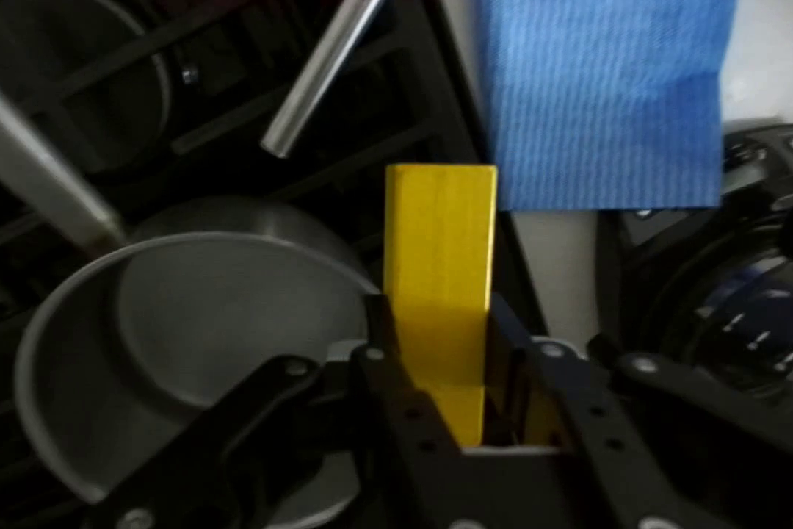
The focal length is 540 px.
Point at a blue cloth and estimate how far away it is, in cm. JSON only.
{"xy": [600, 67], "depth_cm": 32.2}
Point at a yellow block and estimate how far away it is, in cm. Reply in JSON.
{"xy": [440, 195], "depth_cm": 14.7}
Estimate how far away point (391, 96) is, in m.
0.309
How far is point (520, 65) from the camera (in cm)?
31.1
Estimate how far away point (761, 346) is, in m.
0.321
